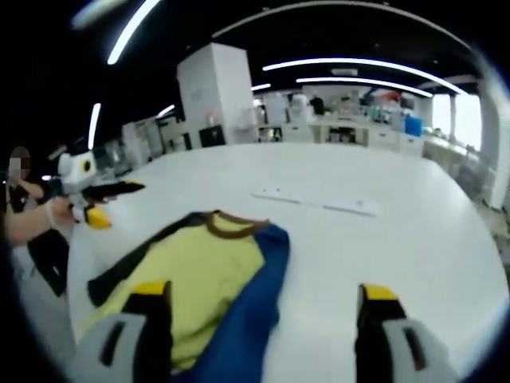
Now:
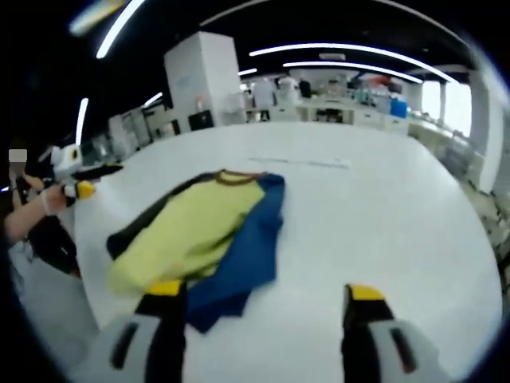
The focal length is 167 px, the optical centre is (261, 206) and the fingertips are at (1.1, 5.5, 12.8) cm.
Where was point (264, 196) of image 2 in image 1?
[263, 264]
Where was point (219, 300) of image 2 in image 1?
out of view
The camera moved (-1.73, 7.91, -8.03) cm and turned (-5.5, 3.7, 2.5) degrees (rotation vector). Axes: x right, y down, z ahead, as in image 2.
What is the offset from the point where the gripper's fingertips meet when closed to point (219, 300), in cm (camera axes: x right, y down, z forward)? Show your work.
Match in image 1: out of view, so can't triangulate
Depth by eye: about 14.5 cm
Right of the camera: about -4.2 cm
Down from the camera: about 9.4 cm
Offset = (right, down, depth) - fingertips = (-4.2, 9.4, 14.5) - (1.1, 5.5, 12.8) = (-5.3, 3.9, 1.7) cm
Is that point where the fingertips would close? no
